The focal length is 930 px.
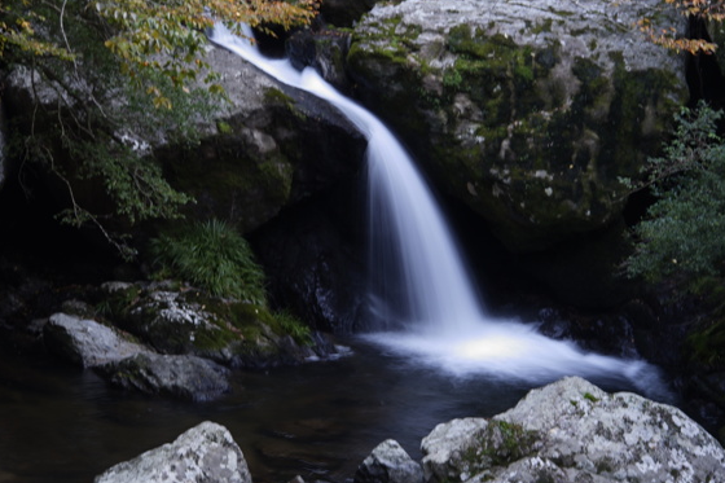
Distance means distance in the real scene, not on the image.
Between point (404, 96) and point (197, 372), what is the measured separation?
4135 mm

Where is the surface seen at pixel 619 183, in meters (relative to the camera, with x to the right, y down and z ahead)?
(2.89, -0.67, 10.79)

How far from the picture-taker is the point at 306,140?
11042 millimetres

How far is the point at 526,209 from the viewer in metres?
10.7

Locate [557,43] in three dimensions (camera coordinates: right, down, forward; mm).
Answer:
(2282, -2338, 11050)

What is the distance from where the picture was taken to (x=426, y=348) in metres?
11.1

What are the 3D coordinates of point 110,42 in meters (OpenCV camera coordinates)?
(-1.84, -1.46, 6.61)

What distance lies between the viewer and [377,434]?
8.28m

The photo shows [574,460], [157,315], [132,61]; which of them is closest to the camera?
[574,460]

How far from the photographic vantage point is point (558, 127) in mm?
10733

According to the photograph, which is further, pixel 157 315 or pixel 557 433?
pixel 157 315

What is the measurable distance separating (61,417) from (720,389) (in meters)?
5.98

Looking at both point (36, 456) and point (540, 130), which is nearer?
point (36, 456)

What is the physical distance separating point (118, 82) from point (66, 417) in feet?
11.9

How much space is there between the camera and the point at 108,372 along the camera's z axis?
8.96m

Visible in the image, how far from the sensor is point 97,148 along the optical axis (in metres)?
9.38

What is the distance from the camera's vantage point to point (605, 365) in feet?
35.4

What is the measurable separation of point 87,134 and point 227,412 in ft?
11.9

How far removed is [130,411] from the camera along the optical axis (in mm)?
8216

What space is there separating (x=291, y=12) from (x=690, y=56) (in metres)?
5.73

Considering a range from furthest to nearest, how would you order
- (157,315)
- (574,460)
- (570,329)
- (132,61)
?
(570,329) > (157,315) > (132,61) > (574,460)

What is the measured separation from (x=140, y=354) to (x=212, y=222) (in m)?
2.28
